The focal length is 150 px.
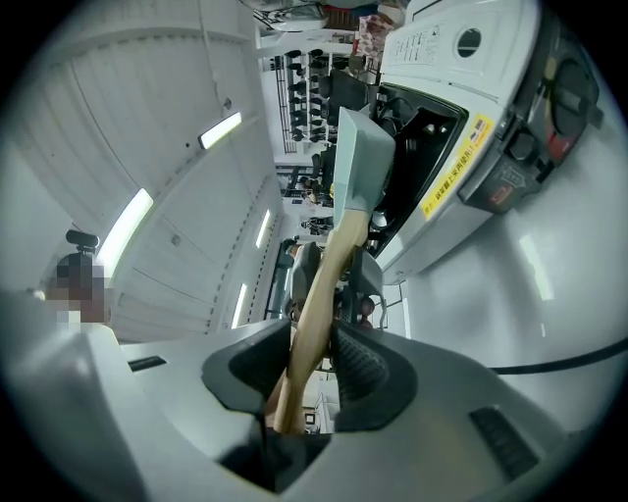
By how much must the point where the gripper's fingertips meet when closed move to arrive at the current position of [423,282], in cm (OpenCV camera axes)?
(17.8, -0.2, 9.2)

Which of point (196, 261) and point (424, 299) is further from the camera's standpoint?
point (196, 261)

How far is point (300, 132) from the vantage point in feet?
9.606

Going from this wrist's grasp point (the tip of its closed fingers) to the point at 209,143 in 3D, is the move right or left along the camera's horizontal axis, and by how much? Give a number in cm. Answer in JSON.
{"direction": "left", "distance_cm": 141.2}

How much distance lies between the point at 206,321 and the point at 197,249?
1.367 metres

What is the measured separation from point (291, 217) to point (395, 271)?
17.060ft

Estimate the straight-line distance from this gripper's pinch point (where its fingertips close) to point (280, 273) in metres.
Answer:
5.176

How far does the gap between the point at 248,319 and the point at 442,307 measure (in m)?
4.948

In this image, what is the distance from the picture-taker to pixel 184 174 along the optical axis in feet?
4.684

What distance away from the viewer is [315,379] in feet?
10.215

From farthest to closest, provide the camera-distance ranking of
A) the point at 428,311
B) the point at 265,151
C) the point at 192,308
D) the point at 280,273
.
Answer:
the point at 280,273 → the point at 265,151 → the point at 192,308 → the point at 428,311

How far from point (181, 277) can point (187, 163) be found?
5.525 ft

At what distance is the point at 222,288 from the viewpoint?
107.35 inches

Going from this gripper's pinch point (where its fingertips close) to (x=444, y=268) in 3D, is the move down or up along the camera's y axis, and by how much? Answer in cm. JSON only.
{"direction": "up", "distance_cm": 3.0}

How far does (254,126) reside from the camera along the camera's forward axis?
3.095 metres

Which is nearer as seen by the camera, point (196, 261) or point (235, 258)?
point (196, 261)

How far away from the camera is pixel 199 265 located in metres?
2.163

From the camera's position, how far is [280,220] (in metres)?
5.083

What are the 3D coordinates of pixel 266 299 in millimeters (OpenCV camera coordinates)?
(-1539, 1593, 4541)

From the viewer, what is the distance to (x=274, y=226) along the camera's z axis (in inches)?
193.28

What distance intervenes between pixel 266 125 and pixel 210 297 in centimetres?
444.6

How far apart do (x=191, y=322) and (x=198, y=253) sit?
1171 millimetres

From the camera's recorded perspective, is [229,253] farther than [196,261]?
Yes

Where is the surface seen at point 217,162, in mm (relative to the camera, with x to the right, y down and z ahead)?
(-1776, -1621, 2208)

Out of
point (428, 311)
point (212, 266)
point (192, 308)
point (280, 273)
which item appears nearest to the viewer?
point (428, 311)

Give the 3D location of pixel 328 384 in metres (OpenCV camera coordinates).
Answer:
(0.275, 2.618, 2.292)

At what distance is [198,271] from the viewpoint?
213.3 centimetres
